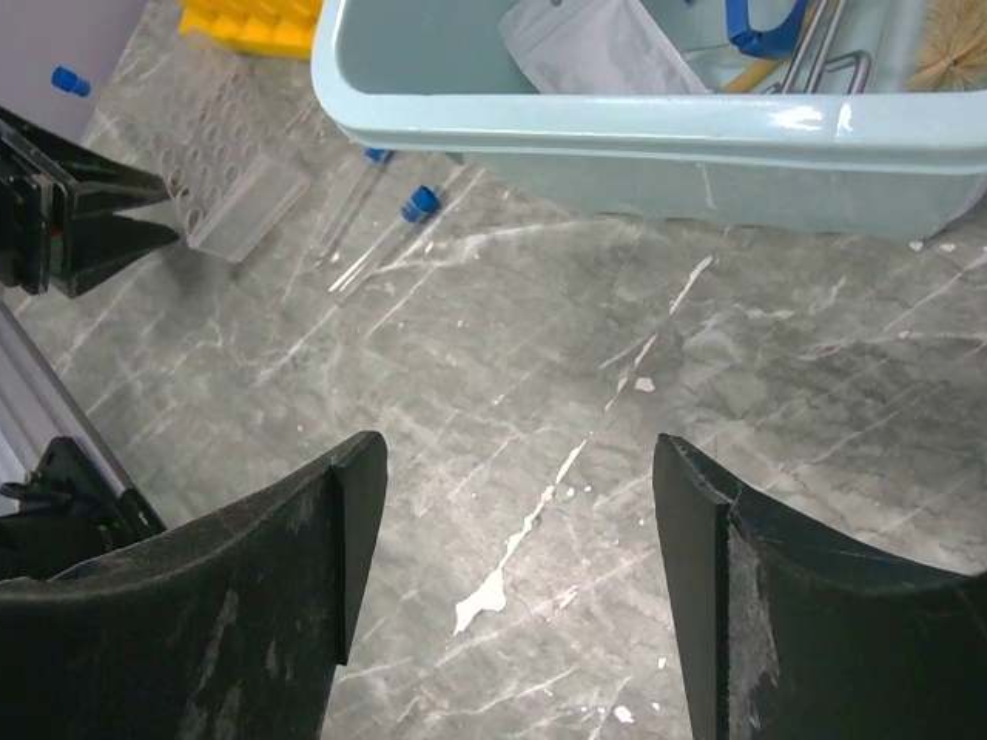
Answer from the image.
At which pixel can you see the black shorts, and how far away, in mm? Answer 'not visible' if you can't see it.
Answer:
not visible
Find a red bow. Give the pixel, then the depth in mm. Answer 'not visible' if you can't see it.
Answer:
not visible
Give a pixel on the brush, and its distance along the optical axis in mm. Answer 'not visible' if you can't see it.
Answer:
column 966, row 39, 208mm
